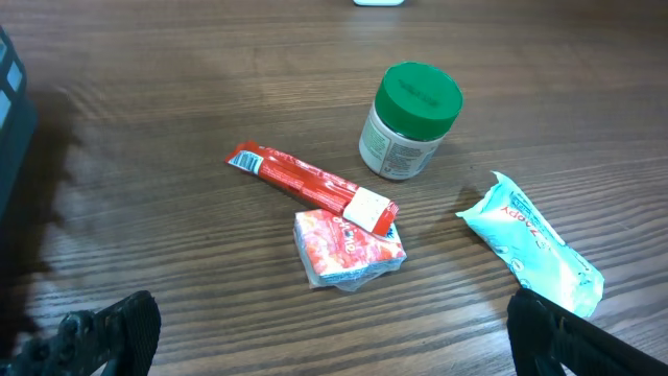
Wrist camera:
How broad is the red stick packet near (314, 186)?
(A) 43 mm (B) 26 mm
B
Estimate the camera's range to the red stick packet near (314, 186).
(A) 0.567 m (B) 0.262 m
B
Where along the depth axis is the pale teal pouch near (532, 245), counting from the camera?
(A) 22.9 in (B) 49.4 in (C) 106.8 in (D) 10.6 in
D
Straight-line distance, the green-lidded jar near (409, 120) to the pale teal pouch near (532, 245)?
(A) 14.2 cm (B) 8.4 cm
A
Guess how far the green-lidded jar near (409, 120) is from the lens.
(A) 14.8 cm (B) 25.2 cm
B
